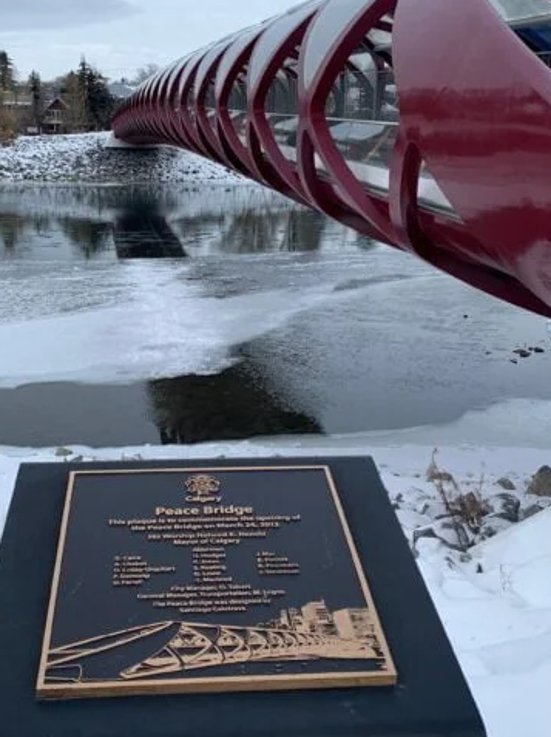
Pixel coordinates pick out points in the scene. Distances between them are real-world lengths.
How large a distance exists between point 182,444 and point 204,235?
61.8ft

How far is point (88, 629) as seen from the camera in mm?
2639

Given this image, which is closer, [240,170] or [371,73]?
[371,73]

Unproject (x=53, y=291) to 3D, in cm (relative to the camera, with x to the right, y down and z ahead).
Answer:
(-457, -158, 1864)

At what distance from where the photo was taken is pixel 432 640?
2706 mm

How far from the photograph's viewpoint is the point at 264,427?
11.4 m

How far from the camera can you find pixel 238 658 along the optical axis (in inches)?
102

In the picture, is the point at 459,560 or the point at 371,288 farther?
the point at 371,288

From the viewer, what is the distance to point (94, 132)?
223ft

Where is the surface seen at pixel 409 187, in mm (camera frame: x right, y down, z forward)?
(936, -1259, 6356)

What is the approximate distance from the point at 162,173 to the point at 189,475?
45.8 meters

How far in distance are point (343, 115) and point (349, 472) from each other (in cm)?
671

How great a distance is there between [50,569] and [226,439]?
8.11 metres

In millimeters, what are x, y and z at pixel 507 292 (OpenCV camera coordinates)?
(1773, -586, 7108)

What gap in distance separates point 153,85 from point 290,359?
56.5 ft

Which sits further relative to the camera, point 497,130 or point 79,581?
point 497,130

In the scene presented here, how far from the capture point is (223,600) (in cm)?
279

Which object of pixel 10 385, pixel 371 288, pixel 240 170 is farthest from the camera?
pixel 371 288

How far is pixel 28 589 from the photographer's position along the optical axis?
2777 mm

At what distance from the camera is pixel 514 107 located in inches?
170

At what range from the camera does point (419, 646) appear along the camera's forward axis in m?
2.68

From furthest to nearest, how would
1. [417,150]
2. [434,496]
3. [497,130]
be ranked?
[434,496] > [417,150] > [497,130]

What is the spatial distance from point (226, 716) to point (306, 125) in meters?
6.69
